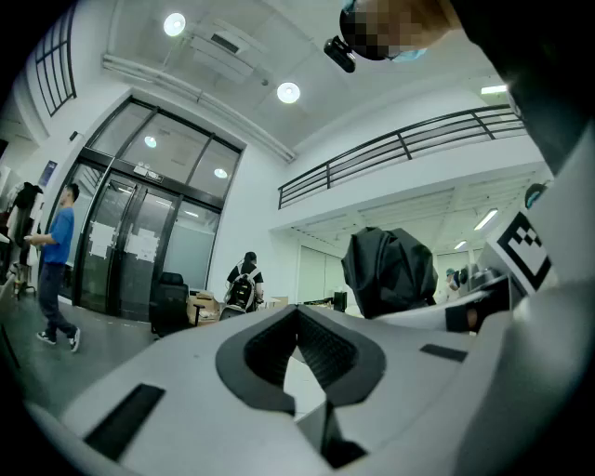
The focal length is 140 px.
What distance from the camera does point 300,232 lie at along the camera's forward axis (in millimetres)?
4296

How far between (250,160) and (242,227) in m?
1.828

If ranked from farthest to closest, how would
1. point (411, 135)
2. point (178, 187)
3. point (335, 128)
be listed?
point (335, 128)
point (178, 187)
point (411, 135)

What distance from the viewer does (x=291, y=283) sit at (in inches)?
147.12

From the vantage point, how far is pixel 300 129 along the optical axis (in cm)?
325.0

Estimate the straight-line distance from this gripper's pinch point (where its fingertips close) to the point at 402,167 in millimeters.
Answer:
2445

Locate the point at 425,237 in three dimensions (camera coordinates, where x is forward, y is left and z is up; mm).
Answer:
(2588, -2950, 4)

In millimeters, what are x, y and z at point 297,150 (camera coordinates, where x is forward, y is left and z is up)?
(3834, 21, 2650)

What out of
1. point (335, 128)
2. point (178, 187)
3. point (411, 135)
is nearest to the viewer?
point (411, 135)

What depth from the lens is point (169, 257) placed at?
207.7cm

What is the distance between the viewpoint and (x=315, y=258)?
4.665 meters

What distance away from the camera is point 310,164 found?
3329 mm

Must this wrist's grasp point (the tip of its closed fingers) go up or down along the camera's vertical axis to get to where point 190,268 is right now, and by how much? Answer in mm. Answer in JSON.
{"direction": "down", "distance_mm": 549}

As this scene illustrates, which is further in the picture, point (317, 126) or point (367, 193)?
point (317, 126)

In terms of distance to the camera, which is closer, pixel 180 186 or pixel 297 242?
pixel 180 186

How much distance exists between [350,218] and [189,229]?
11.348ft

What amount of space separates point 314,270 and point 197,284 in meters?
3.352

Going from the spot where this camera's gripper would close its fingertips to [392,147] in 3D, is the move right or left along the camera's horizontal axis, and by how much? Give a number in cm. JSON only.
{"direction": "right", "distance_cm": 163.6}

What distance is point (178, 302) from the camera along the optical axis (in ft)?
4.997

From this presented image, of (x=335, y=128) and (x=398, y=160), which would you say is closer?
(x=398, y=160)

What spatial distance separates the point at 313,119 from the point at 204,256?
4.140 metres

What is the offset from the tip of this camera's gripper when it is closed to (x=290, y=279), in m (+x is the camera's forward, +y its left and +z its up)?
(3.622, 0.205, -1.087)

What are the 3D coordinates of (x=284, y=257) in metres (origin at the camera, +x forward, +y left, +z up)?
(3.718, 0.343, -0.546)

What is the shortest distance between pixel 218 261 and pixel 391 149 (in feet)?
12.462

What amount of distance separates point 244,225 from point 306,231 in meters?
1.796

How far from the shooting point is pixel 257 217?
3.273 meters

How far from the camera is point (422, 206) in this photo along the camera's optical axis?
7.256 feet
